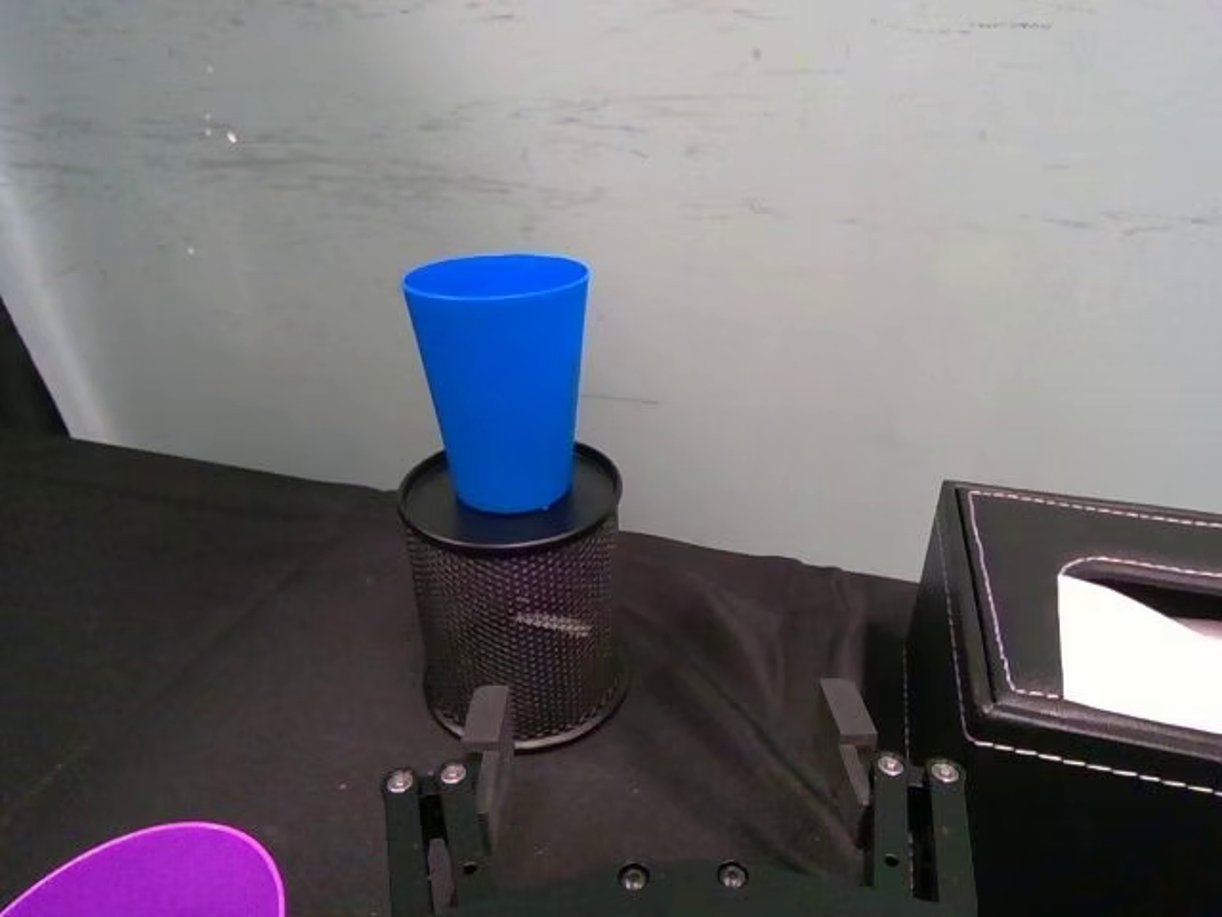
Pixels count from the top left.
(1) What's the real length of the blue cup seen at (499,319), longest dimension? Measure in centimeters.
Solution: roughly 9 centimeters
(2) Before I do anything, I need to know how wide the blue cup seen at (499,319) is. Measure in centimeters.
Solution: roughly 5 centimeters
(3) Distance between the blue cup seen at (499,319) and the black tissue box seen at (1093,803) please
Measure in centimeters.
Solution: roughly 20 centimeters
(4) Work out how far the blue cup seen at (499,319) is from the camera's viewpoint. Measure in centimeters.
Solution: roughly 22 centimeters
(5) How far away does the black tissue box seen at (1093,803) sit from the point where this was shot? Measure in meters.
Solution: roughly 0.19 meters
